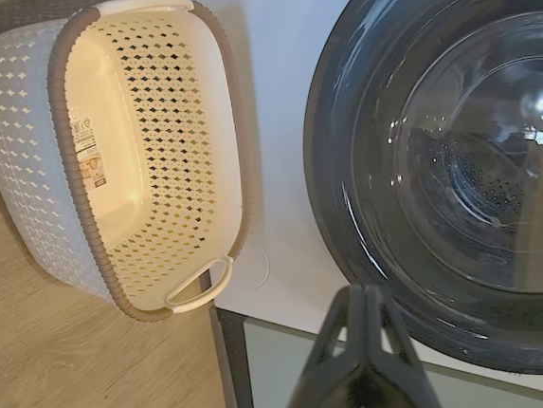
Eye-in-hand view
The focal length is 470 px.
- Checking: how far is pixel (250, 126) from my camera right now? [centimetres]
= 62.8
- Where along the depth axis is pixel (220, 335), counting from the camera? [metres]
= 0.887
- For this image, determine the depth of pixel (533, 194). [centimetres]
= 49.5
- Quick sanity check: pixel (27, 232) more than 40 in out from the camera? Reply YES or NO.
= NO
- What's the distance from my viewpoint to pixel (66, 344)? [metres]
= 0.625
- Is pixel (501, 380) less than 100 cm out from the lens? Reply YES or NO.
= YES
